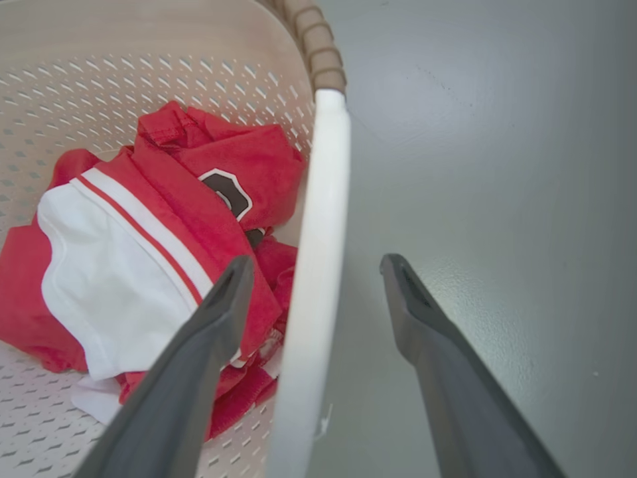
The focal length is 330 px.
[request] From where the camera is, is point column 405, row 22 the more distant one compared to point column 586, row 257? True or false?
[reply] True.
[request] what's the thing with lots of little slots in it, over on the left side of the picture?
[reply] it's a light-colored plastic basket with a white rim.
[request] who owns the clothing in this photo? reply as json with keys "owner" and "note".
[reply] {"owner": null, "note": "can't tell who owns it from the photo"}
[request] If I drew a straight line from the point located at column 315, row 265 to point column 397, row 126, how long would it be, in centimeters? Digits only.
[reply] 19.9
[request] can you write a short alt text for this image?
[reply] a robot gripper reaching over the edge of a pale basket with red and white fabric inside, on a plain gray-green surface.
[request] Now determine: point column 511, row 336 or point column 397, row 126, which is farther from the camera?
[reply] point column 397, row 126
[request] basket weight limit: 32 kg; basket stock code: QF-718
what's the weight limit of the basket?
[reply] the basket's weight limit is 32 kg.
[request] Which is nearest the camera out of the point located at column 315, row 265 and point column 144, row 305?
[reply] point located at column 315, row 265
